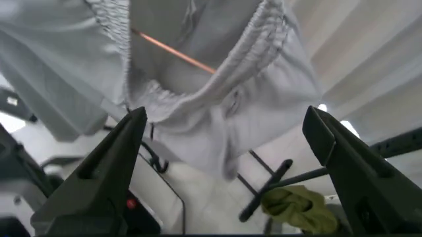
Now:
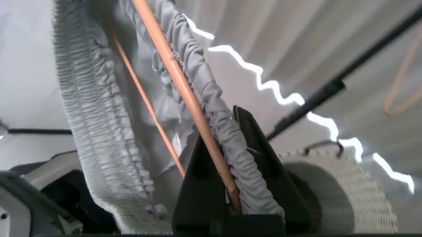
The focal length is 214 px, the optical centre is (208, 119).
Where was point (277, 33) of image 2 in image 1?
[337, 55]
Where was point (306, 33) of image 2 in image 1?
[373, 58]
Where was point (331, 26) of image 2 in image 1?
[407, 54]
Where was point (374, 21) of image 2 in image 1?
out of view
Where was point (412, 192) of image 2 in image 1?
out of view
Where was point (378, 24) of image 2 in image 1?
out of view
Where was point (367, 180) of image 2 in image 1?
out of view
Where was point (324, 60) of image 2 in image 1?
[389, 91]
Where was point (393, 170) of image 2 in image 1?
out of view
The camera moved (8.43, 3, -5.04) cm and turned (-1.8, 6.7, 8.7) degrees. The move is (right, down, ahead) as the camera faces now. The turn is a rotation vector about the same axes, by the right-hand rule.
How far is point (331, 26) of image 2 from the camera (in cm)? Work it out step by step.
In image 1: (407, 54)
Lens distortion: too large to triangulate
Estimated depth ≈ 97.1 cm
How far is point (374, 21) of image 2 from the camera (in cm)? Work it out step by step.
In image 1: out of view, so can't triangulate
Estimated depth ≈ 86.2 cm
